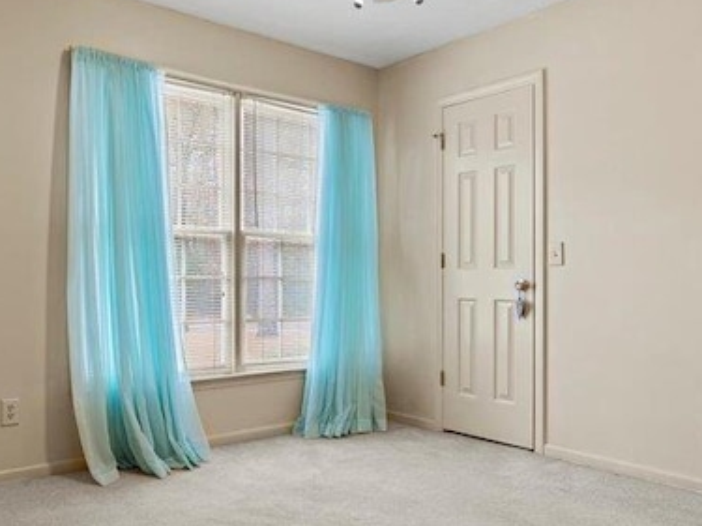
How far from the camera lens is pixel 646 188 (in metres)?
3.70

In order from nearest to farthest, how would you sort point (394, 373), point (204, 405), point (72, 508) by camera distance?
1. point (72, 508)
2. point (204, 405)
3. point (394, 373)

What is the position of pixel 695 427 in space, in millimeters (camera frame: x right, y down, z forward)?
(1609, 779, 3498)

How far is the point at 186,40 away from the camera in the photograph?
4.00m

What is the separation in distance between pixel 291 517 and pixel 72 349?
137cm

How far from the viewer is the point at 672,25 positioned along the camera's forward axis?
3611mm

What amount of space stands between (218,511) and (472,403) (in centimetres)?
206

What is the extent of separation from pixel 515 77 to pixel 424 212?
1055 millimetres

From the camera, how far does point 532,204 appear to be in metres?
4.19

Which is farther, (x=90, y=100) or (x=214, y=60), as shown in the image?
(x=214, y=60)

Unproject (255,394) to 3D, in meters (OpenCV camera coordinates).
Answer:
(-0.60, 0.82, 4.32)

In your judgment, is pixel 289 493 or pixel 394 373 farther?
pixel 394 373

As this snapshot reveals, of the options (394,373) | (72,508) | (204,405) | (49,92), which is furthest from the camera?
(394,373)

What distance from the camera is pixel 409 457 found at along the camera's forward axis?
399 cm

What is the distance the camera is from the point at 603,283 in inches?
152

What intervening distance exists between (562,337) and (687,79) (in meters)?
1.45

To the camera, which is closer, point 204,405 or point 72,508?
point 72,508

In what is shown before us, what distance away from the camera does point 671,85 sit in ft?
11.9

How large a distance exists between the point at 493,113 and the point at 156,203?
213cm

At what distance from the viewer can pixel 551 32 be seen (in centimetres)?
410

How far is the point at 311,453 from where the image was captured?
3996 mm

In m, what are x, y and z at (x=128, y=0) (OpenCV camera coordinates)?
(-1.23, -1.45, 3.74)

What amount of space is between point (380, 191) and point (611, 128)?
1.70m
